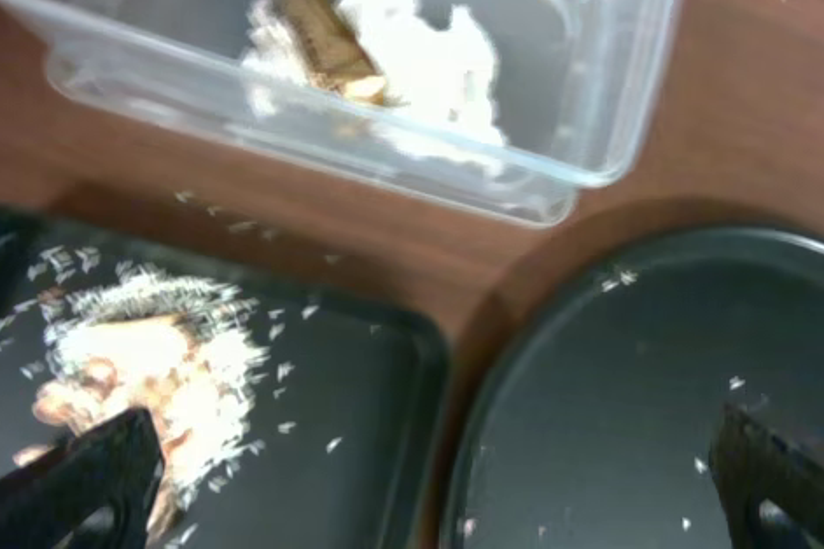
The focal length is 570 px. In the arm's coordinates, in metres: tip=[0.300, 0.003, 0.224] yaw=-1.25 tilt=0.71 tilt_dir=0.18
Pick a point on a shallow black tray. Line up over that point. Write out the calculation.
Shallow black tray: pixel (389, 392)
Going straight down, the gripper lands at: (390, 394)
Gap right in the image ~ -0.001 m
Gap up in the image ~ 0.001 m
Image right, in the arm's axes = (cos(yaw), sin(yaw)) = (cos(-1.25), sin(-1.25)) = (0.315, -0.949)
Image up, in the arm's axes = (-sin(yaw), cos(yaw)) = (0.949, 0.315)
Move = gap right * image right + gap up * image up = -0.001 * (0.315, -0.949) + 0.001 * (0.949, 0.315) = (0.001, 0.001) m
Target = tip + move = (0.300, 0.003) + (0.001, 0.001) = (0.301, 0.004) m
Distance to move = sqrt(0.001**2 + 0.001**2) = 0.001 m
Lined up before the move (within 0.02 m)? 0.001 < 0.02, so yes
